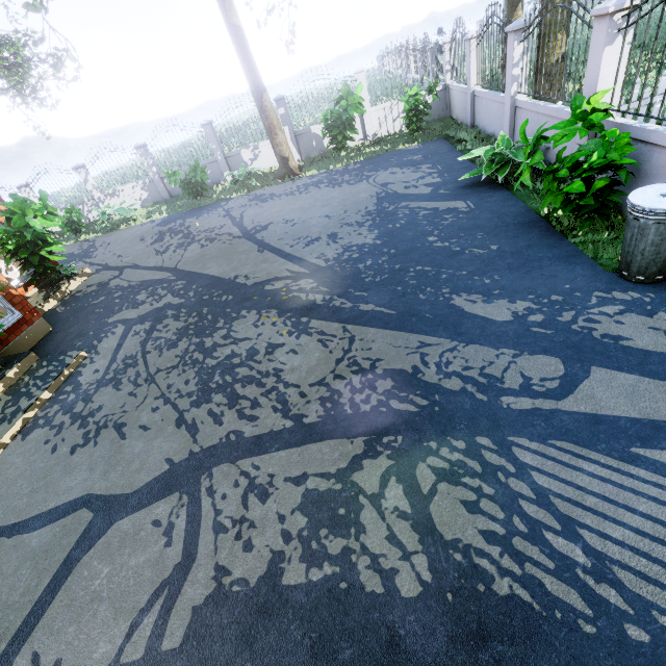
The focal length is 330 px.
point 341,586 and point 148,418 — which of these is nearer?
point 341,586

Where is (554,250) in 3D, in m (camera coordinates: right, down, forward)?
(3.26, -1.22, 4.90)

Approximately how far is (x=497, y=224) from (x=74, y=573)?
7341 mm

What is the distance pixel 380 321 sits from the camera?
4715 mm

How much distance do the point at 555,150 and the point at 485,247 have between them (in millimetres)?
2989

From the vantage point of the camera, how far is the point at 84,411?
4.94 m

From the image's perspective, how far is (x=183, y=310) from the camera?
262 inches

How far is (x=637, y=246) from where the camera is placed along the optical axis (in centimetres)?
373

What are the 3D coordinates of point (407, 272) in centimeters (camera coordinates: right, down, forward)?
(123, -101, 552)

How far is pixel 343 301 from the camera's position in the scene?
536cm

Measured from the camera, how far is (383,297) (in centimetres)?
515

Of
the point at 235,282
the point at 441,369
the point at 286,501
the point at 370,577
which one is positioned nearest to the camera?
the point at 370,577

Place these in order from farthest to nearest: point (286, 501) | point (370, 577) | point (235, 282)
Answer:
point (235, 282) > point (286, 501) > point (370, 577)

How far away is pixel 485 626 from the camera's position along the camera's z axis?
208 centimetres

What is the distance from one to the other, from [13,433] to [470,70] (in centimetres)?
1379

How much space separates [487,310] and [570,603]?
3011mm

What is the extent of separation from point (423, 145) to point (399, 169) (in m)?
2.39

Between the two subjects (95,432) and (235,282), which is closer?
(95,432)

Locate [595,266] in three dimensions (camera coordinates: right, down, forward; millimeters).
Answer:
(3455, -869, 4379)

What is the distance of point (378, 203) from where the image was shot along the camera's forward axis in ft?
27.5

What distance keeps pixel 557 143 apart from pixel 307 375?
17.1 feet

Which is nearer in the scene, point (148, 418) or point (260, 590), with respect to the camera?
point (260, 590)

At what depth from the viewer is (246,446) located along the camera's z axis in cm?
365
